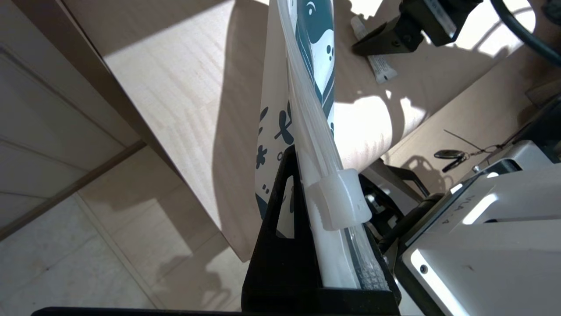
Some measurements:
Q: i need the depth for the tube at (x=378, y=66)
In mm, please. Tell me briefly.
A: Looks like 283 mm.
Q: How far is the point at (x=554, y=121) from me, looking through this camera? In mm, please. Tell me briefly.
A: Approximately 445 mm.
Q: how far away is the point at (x=86, y=246) from the camera in this shot
In mm, please. Tell me briefly.
A: Its depth is about 883 mm.
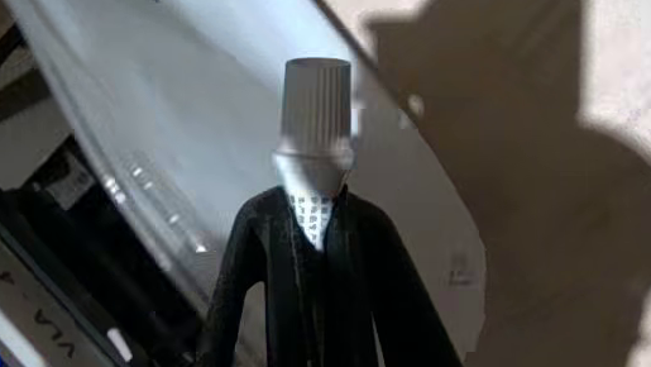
Q: i need the depth for the point at (x=472, y=65)
In mm, please. Tell me briefly.
A: Looks like 287 mm.
Q: How far is the point at (x=532, y=256) from me, looking through this camera? In mm, please. Tell me briefly.
A: Approximately 295 mm.
Q: how far away is the point at (x=525, y=181) from the camera in this shot
In mm, please. Tell me briefly.
A: Its depth is about 291 mm.
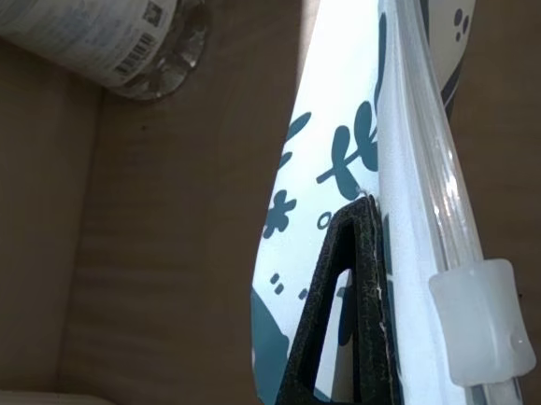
Q: i need the depth for the point at (x=197, y=360)
In mm, please. Tell me briefly.
A: Looks like 256 mm.
Q: How far is the point at (x=111, y=209) from me, looking through this camera? In mm, please. Tell me briefly.
A: Approximately 332 mm.
Q: how far away is the point at (x=238, y=153) from the camera in this shot
In mm, please. Tell me briefly.
A: Its depth is about 276 mm.
